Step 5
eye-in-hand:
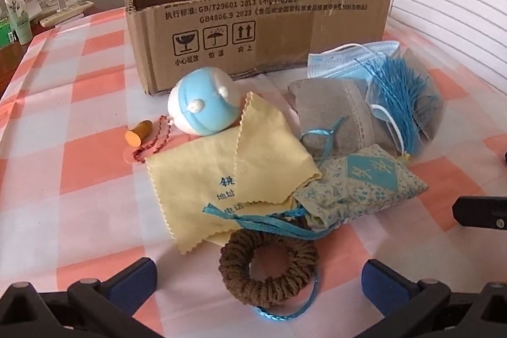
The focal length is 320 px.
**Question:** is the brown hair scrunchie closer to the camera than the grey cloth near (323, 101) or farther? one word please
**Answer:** closer

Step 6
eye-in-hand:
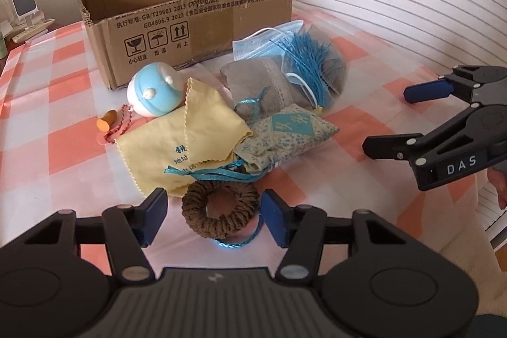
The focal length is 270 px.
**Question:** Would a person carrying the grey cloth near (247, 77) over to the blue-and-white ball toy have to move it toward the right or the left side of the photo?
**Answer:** left

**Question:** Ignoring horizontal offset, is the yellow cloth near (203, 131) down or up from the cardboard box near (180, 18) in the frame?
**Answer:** down

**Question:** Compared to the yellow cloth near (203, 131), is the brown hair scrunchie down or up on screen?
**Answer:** down

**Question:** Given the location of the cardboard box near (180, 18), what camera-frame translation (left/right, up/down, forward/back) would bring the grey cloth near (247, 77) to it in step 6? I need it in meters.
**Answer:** 0.064 m to the left, 0.064 m up and 0.012 m forward

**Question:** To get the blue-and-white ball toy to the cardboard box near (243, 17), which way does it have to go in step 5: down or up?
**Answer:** up

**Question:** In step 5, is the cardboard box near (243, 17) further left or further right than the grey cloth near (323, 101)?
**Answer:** left

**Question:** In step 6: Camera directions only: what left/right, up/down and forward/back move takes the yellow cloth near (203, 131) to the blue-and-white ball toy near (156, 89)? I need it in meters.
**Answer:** 0.036 m to the left, 0.033 m up and 0.009 m back

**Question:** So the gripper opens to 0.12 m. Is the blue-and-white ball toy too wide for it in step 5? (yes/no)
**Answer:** no

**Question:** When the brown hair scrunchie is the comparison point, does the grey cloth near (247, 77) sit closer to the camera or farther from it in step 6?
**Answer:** farther

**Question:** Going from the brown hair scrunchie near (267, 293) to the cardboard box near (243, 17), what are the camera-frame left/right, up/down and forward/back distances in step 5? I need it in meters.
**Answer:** 0.016 m to the left, 0.181 m up and 0.091 m forward

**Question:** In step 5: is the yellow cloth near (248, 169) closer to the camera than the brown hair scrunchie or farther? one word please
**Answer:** farther

